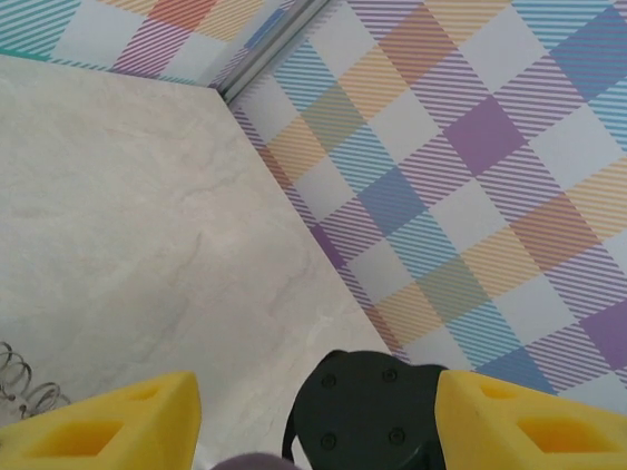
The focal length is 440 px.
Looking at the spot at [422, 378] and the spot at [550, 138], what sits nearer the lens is the spot at [422, 378].
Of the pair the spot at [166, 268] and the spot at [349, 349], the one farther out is the spot at [349, 349].
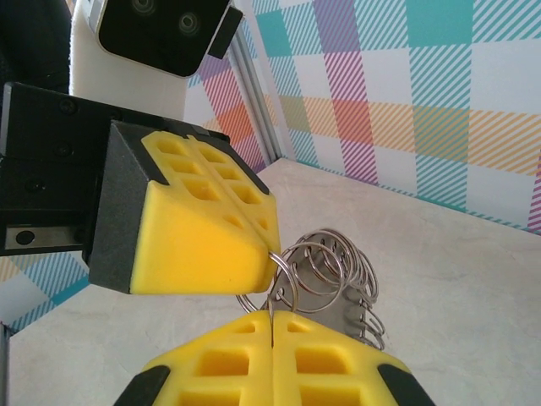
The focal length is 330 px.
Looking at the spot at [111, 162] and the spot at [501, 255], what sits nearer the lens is the spot at [111, 162].
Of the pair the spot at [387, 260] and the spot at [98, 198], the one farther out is the spot at [387, 260].
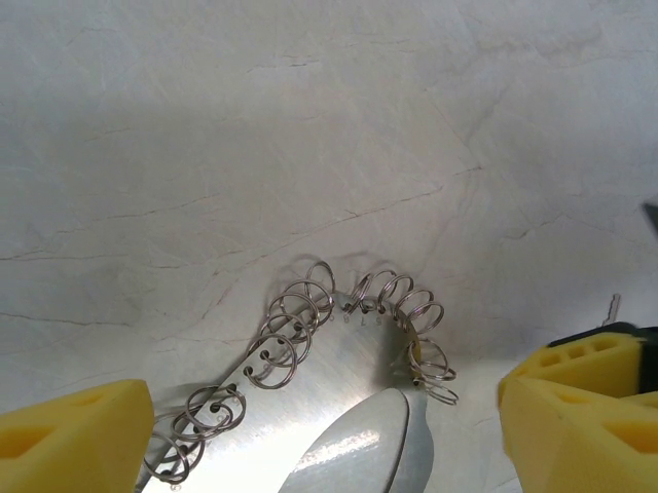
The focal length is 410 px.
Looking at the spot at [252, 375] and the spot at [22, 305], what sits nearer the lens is the spot at [22, 305].
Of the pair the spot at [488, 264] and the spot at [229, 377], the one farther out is the spot at [488, 264].
